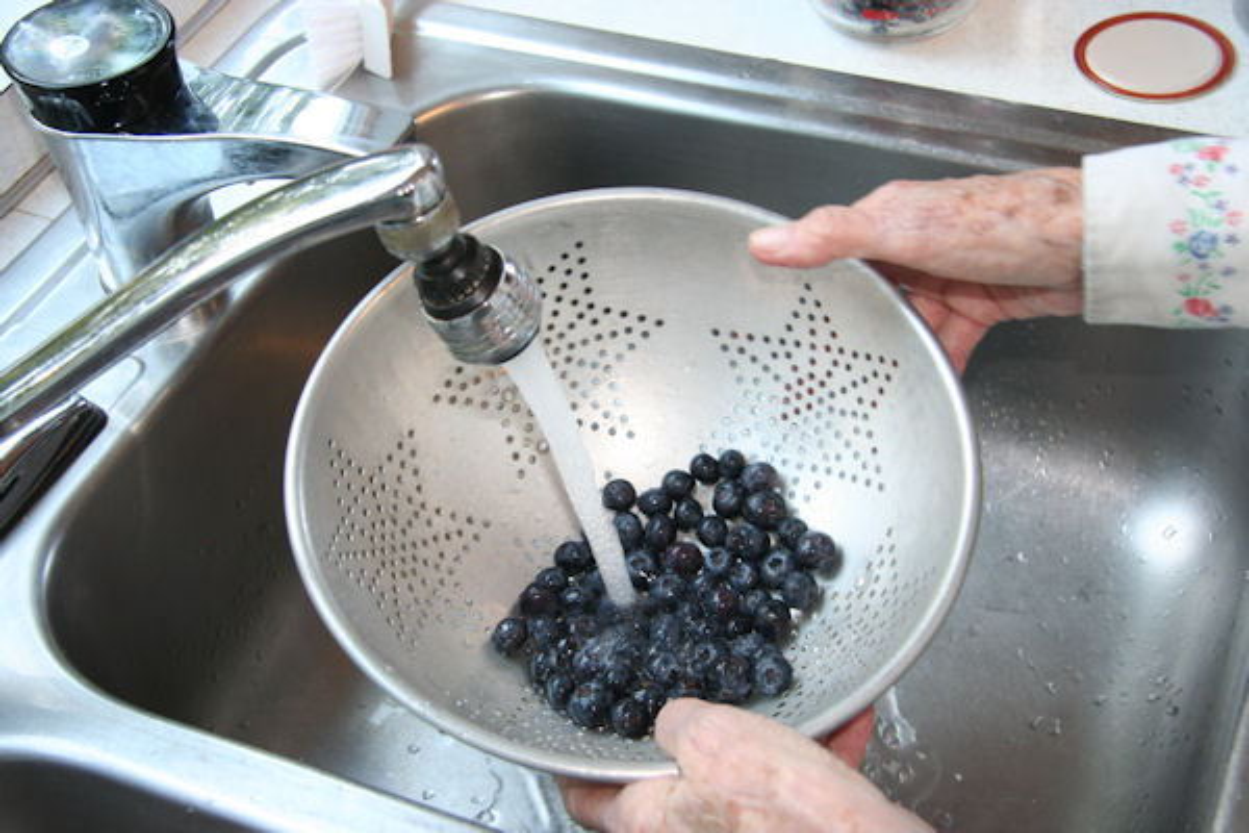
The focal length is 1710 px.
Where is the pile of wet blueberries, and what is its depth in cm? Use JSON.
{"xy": [683, 600], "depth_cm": 65.3}
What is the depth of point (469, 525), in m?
0.656
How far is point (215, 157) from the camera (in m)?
0.585
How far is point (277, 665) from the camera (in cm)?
70.5
